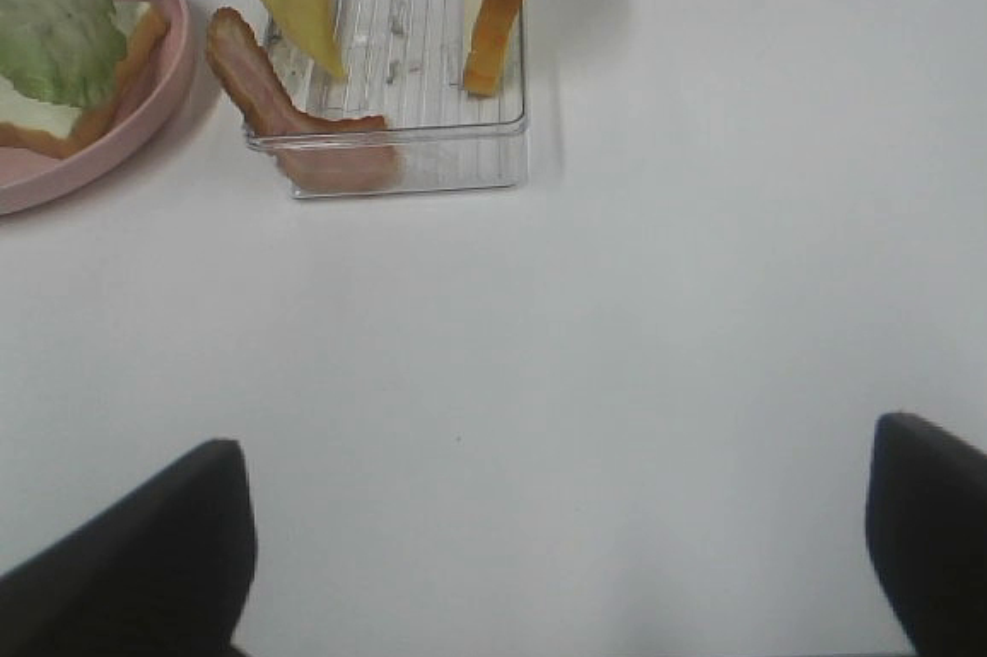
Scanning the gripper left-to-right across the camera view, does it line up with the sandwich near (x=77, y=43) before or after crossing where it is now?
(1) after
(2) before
(2)
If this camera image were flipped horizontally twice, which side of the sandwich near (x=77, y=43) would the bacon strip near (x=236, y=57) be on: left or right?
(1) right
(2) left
(1)
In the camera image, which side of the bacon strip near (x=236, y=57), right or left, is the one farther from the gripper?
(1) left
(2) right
(1)
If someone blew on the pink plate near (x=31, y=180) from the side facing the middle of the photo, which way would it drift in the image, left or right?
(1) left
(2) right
(1)
